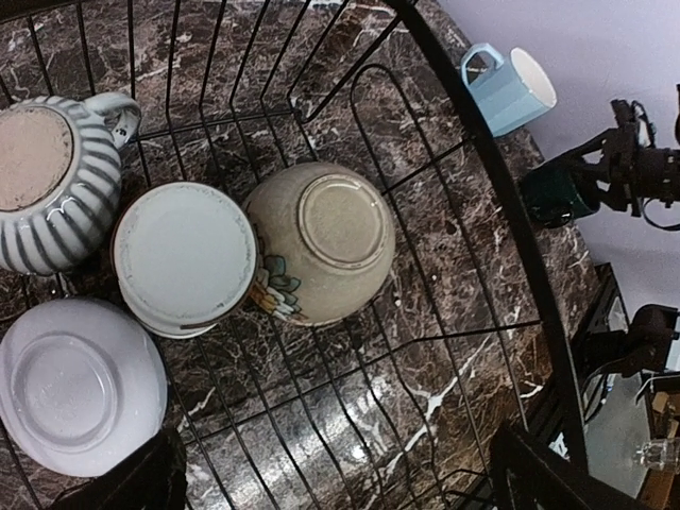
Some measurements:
Prompt: Camera view: the grey-striped mug left or right of the gripper?
Response: Left

Prompt: How far off are the gripper fingertips from the white bowl near x=80, y=388?
Response: 13.2 cm

Prompt: How far laterally do the gripper fingers have to travel to be aligned with the beige bowl near x=319, y=239?
Response: 1.0 cm left

Prompt: How far are the gripper fingertips from the small white cup?
Response: 10.1 cm

Prompt: Give me the range from the camera to the grey-striped mug.
Response: 13.2 cm

Prompt: What is the up/down distance the TCP must travel in the tool frame to align with the grey-striped mug?
Response: 6.5 cm up

